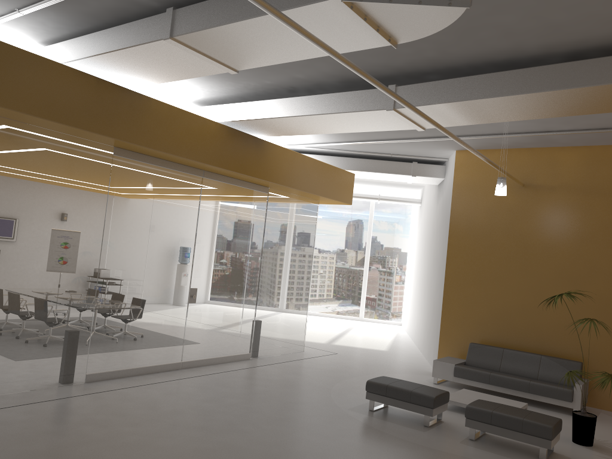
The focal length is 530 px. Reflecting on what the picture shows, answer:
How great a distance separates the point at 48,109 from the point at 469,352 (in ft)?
26.0

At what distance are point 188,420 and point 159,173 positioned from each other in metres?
3.75

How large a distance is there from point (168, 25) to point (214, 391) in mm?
4845

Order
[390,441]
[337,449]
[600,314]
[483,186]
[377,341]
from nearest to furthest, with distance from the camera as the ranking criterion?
[337,449]
[390,441]
[600,314]
[483,186]
[377,341]

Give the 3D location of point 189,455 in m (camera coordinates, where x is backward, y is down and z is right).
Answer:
(-5.12, 2.18, -1.12)

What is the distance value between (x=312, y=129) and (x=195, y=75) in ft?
7.83

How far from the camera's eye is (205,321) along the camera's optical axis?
903 cm

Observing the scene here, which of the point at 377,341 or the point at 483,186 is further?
the point at 377,341

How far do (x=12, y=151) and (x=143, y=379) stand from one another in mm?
3623

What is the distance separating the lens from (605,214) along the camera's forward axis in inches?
359

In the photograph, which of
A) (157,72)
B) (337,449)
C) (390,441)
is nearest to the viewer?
(337,449)

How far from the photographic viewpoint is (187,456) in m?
5.09

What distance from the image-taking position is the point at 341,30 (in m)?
4.85

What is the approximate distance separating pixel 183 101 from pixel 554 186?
6832 mm

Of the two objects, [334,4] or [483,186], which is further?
[483,186]

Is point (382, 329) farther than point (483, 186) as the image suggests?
Yes

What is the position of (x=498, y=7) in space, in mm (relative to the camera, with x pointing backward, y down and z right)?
(-4915, -2059, 1788)

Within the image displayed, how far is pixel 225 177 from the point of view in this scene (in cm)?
923

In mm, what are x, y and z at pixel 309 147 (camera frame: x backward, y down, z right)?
(-11959, -1854, 74)

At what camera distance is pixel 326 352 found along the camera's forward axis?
38.2 ft

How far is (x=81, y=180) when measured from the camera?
705cm

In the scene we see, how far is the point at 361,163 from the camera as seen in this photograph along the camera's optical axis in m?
12.1

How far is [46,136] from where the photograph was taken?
6.64 m
